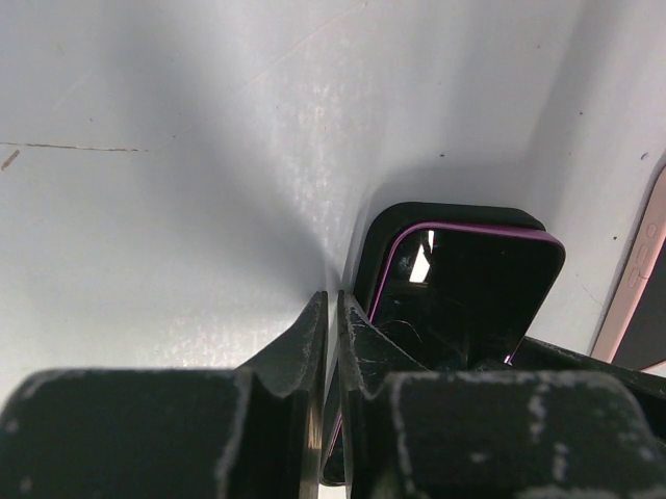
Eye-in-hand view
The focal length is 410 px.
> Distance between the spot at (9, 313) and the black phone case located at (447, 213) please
approx. 139 millimetres
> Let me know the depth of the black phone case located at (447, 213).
approx. 140 millimetres
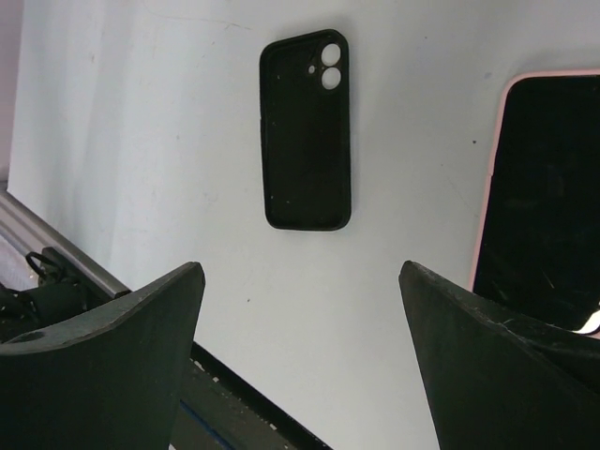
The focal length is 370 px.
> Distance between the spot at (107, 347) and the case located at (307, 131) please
approx. 247 millimetres
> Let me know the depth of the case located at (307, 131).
approx. 299 millimetres
